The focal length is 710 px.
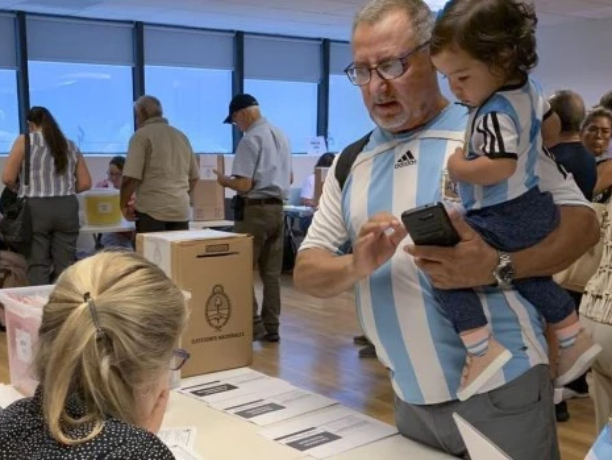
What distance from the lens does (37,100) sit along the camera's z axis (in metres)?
7.45

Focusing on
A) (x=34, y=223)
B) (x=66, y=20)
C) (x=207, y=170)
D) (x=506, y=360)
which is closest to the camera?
(x=506, y=360)

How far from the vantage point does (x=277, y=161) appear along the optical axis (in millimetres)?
4719

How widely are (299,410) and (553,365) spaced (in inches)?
24.6

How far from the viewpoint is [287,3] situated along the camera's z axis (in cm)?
680

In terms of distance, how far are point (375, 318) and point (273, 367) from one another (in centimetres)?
290

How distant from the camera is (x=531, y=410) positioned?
129 cm

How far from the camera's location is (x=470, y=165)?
4.17 feet

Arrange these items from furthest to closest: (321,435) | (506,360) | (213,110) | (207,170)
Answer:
(213,110), (207,170), (321,435), (506,360)

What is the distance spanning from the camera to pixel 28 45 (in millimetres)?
7236

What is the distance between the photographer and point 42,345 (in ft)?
3.40

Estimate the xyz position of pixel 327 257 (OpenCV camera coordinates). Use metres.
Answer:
(0.04, 0.06, 1.45)

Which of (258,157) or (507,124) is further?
(258,157)

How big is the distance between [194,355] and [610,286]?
4.11 ft

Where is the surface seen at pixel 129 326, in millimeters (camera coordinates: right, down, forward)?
(-254, 138, 1008)

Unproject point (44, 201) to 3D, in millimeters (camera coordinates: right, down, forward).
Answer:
(-1726, -191, 4593)

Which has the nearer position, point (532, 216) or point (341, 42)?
point (532, 216)

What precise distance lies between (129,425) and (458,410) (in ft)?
2.06

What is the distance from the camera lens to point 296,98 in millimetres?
9433

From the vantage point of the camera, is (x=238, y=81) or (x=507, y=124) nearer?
(x=507, y=124)

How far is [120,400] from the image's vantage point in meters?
1.00

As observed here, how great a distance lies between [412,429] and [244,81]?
7.70 metres

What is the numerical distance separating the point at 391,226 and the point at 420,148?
0.19m
